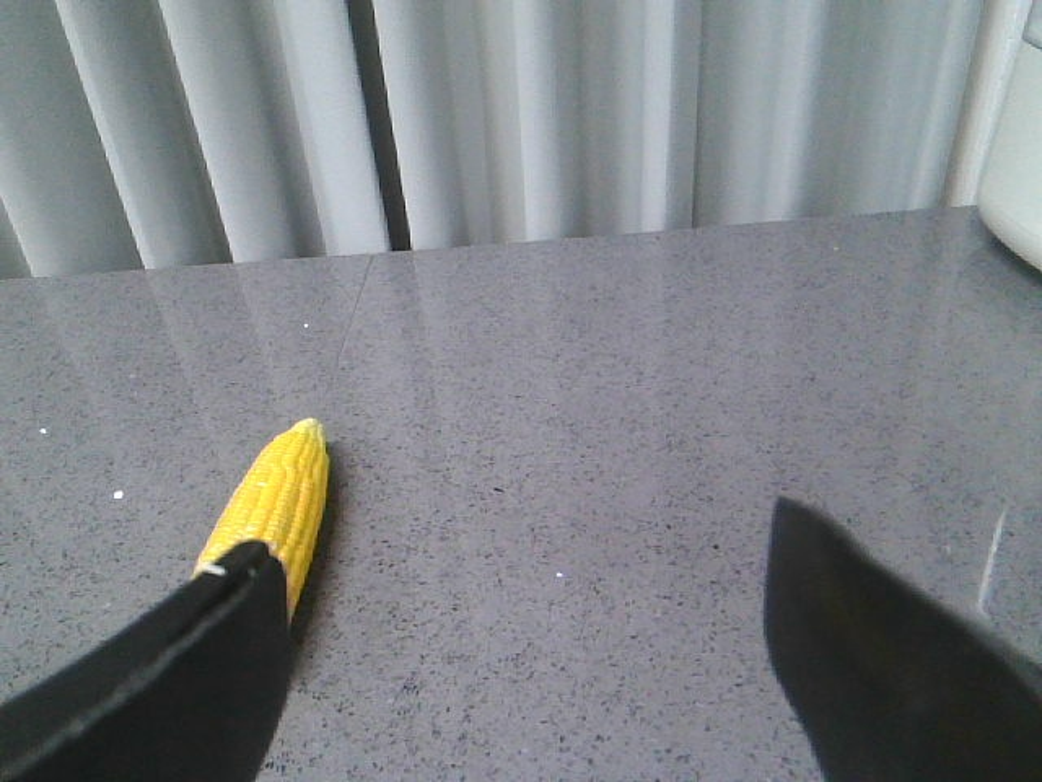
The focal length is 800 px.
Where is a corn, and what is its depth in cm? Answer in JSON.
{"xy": [277, 504], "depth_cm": 40.3}
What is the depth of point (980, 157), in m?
0.735
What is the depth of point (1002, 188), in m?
0.659
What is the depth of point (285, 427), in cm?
53.7
